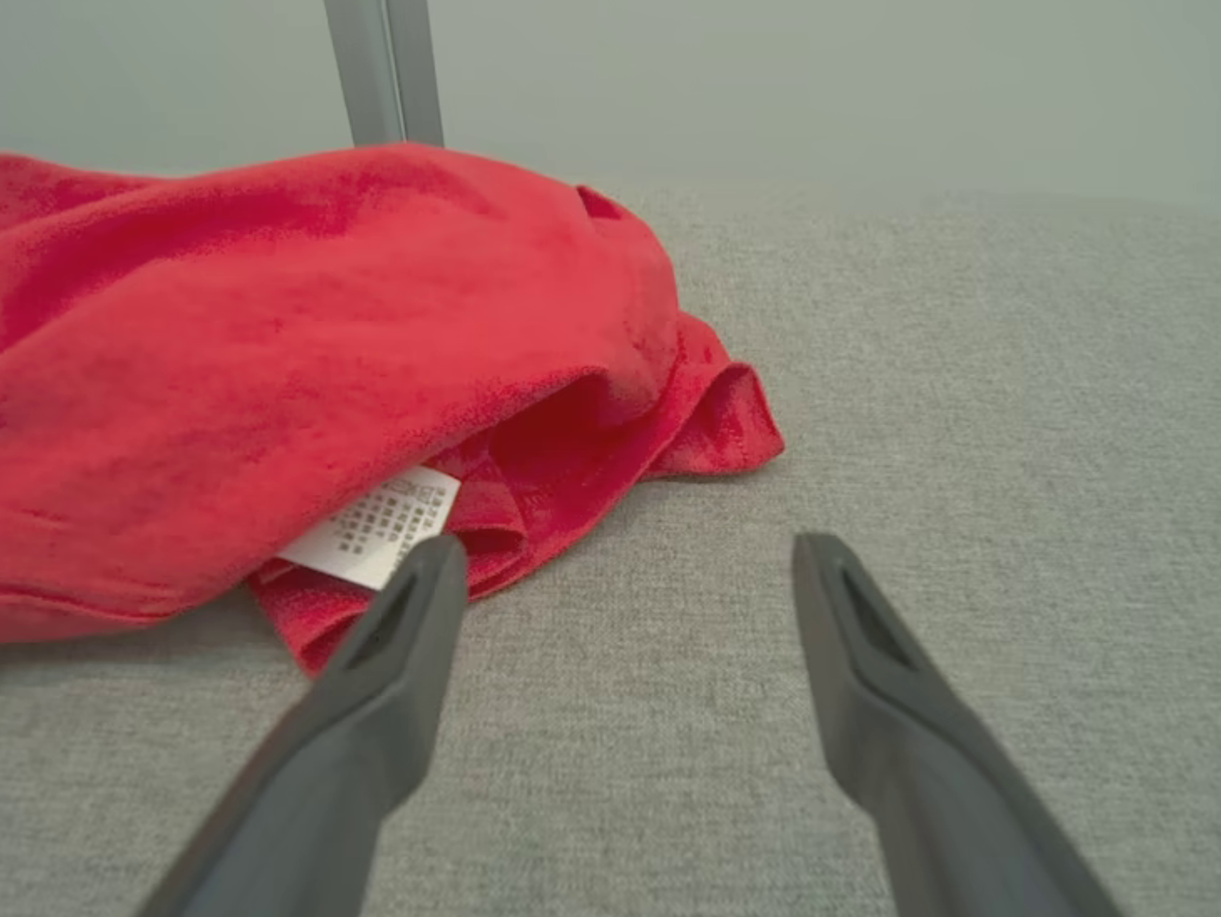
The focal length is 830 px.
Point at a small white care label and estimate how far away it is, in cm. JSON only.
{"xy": [353, 548], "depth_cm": 16.2}
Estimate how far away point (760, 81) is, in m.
0.616
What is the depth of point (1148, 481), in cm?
22.0
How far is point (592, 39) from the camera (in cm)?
60.3
